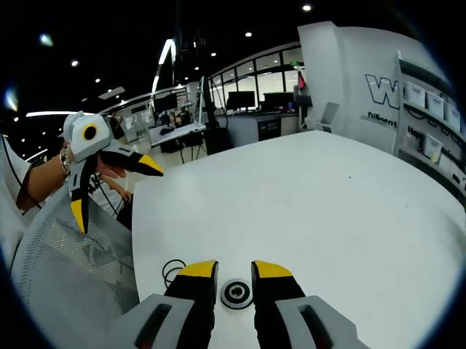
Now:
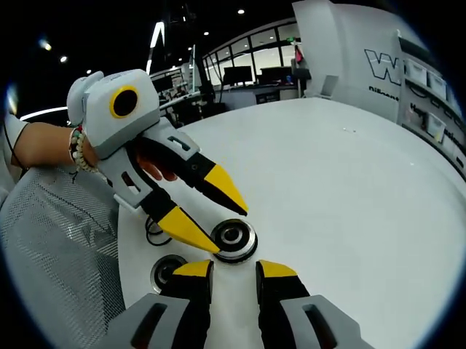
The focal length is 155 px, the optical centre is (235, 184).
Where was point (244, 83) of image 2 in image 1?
[247, 108]
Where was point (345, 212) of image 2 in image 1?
[326, 270]
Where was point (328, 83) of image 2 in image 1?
[329, 111]
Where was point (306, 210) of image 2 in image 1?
[295, 269]
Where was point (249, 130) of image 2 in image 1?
[251, 178]
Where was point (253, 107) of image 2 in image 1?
[256, 145]
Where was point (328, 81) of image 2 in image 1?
[329, 109]
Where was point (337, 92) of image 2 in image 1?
[337, 120]
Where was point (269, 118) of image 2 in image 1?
[270, 162]
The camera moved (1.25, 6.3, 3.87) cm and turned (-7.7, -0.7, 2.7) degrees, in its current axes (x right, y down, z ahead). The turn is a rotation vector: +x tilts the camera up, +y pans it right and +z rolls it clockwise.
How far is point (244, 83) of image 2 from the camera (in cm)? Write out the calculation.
In image 1: (247, 108)
Lens distortion: too large to triangulate
Depth by eye ≈ 201.9 cm
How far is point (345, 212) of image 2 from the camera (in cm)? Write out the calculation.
In image 1: (326, 270)
Lens distortion: too large to triangulate
Depth by eye ≈ 14.6 cm
